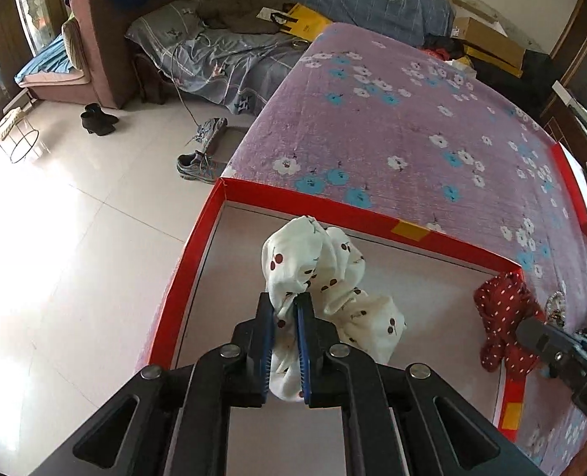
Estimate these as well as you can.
Which sits in front relative to the camera, pixel (77, 298) or the white scrunchie near (323, 285)?
The white scrunchie near (323, 285)
Give me the depth of the red box near (189, 256).
Roughly 128 mm
Camera-wise, pixel (116, 377) or the tabletop near (394, 121), which is closer?
The tabletop near (394, 121)
What's the camera depth reading for pixel (195, 170)?
Roughly 1024 mm
Depth of pixel (165, 98) from the viewer?
Roughly 1246 mm
